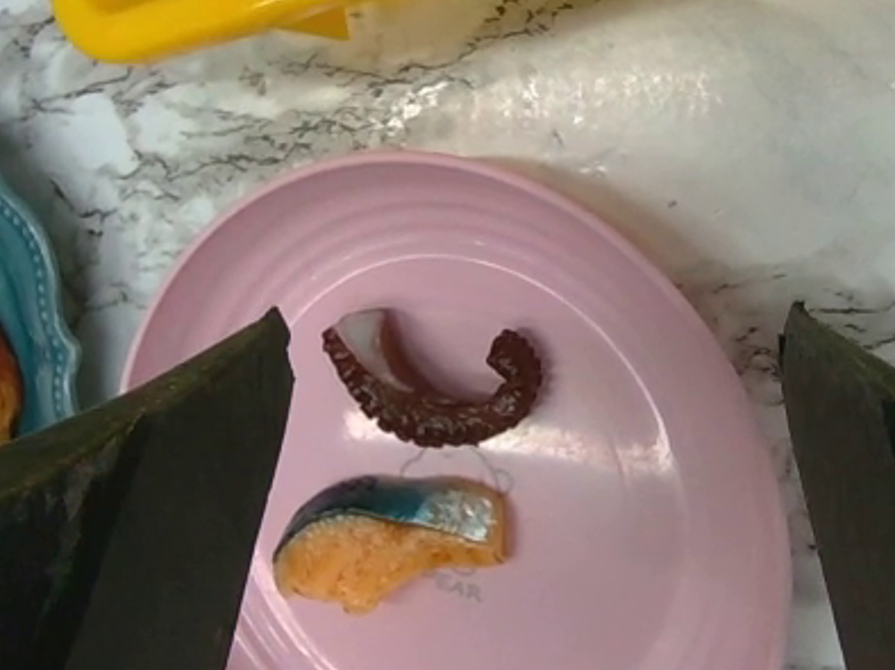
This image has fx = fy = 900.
> Pushing it away from the image centre, which direction does the pink plate near (x=625, y=637) go: left or right?
right
> Suppose the right side of the image were blacked out. Would the part of the pink plate near (x=625, y=637) be hidden?
yes
